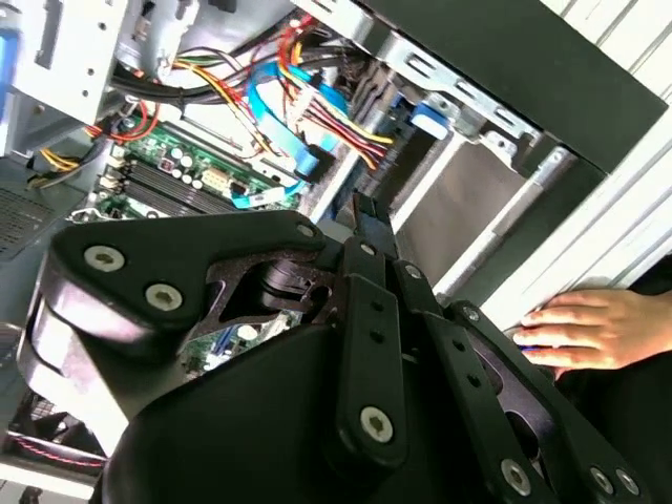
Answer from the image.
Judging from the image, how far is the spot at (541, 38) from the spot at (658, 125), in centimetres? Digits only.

27.9

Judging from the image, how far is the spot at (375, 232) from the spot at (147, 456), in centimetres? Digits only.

10.7

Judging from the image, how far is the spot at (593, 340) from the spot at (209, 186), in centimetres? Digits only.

40.6

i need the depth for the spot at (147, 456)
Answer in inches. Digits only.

2.1

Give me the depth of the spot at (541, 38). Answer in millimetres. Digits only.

164

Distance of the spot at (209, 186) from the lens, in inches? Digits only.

14.2

